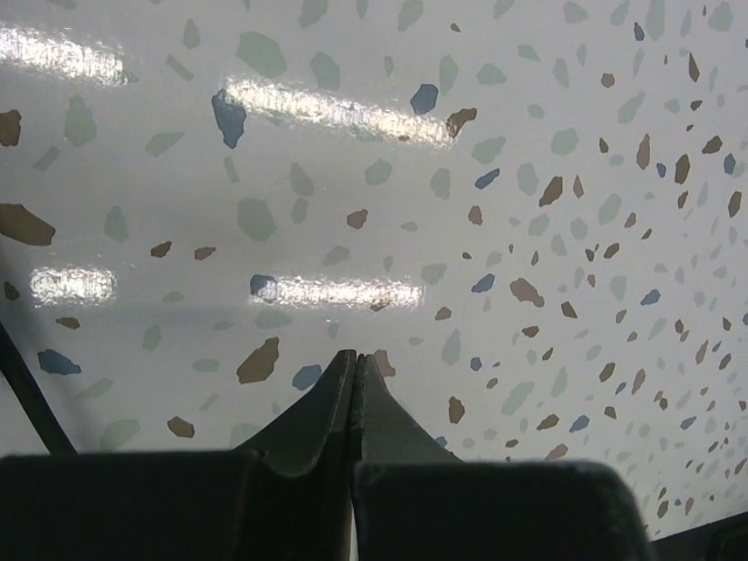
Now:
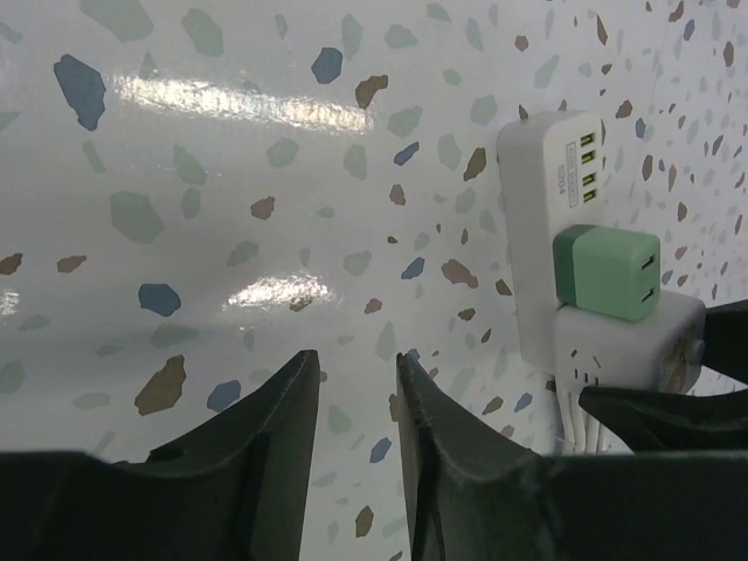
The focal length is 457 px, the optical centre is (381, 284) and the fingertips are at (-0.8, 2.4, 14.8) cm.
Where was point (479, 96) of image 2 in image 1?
[561, 129]
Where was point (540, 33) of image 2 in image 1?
[628, 71]
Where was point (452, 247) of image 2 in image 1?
[522, 267]
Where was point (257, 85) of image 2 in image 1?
[364, 115]
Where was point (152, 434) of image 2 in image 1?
[247, 400]
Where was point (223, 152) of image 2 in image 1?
[330, 170]
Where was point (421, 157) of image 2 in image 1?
[500, 182]
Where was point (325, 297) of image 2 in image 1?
[401, 301]
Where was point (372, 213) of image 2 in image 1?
[450, 230]
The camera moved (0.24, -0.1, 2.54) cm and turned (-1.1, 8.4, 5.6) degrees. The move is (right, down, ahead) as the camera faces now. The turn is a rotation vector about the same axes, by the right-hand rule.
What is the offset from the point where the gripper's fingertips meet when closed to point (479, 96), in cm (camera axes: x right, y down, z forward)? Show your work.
Match in image 1: (561, 129)
Lens distortion: small
Without the rotation = (561, 129) rotated by (1.1, -8.4, -5.6) degrees = (473, 113)
Shift in y = 113 - 96 = 17 px
Pixels from centre = 113 - 284 = -171 px
Depth = (focal length · move down - pixels from centre · move ahead) / shift = (457 · (-0.1) - (-171) · 2.54) / 17 = (-45.7 - (-434.34)) / 17 = 388.64 / 17 = 22.9 cm
Right of the camera = (x - centre x) · depth / focal length = (479 - 381) · 22.9 / 457 = 4.9 cm
Down from the camera = (y - centre y) · depth / focal length = (96 - 284) · 22.9 / 457 = -9.4 cm
From the fingertips = (right, down, depth) - fingertips = (4.9, -9.4, 22.9) - (-0.8, 2.4, 14.8) = (5.7, -11.8, 8.1) cm
Would closing now pinch that exact spot? no
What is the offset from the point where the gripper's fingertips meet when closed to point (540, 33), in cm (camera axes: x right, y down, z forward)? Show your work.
Match in image 1: (628, 71)
Lens distortion: small
Without the rotation = (628, 71) rotated by (1.1, -8.4, -5.6) degrees = (529, 55)
Shift in y = 55 - 33 = 22 px
Pixels from centre = 55 - 284 = -229 px
Depth = (focal length · move down - pixels from centre · move ahead) / shift = (457 · (-0.1) - (-229) · 2.54) / 22 = (-45.7 - (-581.66)) / 22 = 535.96 / 22 = 24.4 cm
Right of the camera ≈ 8.6 cm
Down from the camera ≈ -13.6 cm
From the fingertips = (right, down, depth) - fingertips = (8.6, -13.6, 24.4) - (-0.8, 2.4, 14.8) = (9.4, -16.0, 9.6) cm
Would closing now pinch that exact spot? no
